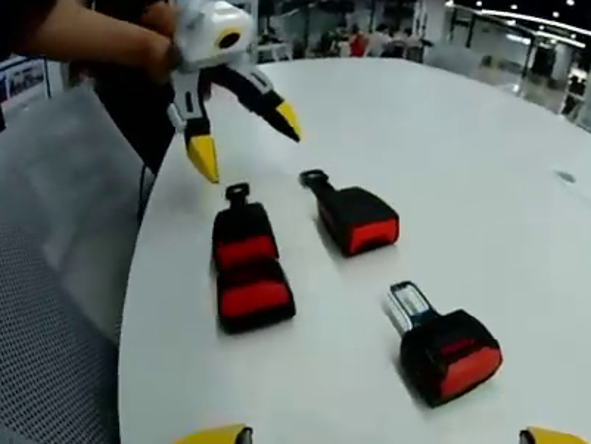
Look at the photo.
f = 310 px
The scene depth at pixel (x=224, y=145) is 0.511 meters.
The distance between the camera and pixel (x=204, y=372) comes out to 0.183 meters.
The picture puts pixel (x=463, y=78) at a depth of 1.126 meters.
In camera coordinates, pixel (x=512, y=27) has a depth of 3.605 meters.
